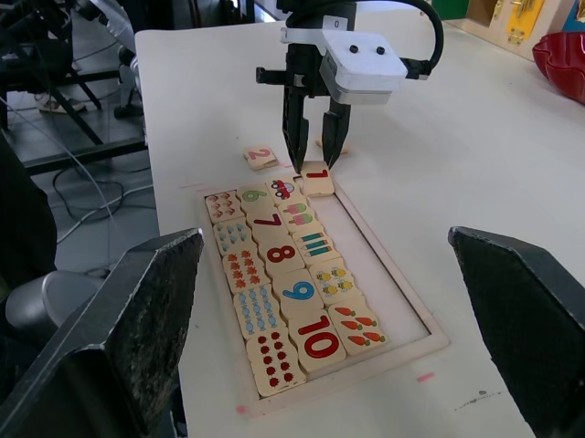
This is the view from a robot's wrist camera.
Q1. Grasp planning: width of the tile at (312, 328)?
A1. 25mm

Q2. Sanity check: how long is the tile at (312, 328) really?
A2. 35mm

